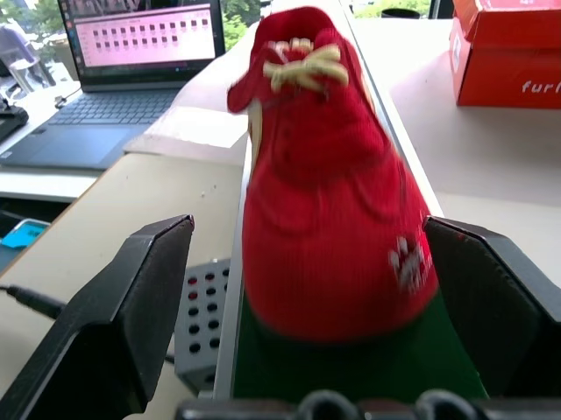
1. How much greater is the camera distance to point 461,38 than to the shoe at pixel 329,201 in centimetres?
About 22.9 centimetres.
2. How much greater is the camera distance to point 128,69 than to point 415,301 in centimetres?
About 54.1 centimetres.
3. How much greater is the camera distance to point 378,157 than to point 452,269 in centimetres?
About 2.5 centimetres.
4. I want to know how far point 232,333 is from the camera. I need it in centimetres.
Depth: 12.6 centimetres.
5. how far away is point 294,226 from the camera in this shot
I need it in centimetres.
10.9 centimetres, roughly.
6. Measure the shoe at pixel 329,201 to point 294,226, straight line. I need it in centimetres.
Straight line: 1.3 centimetres.
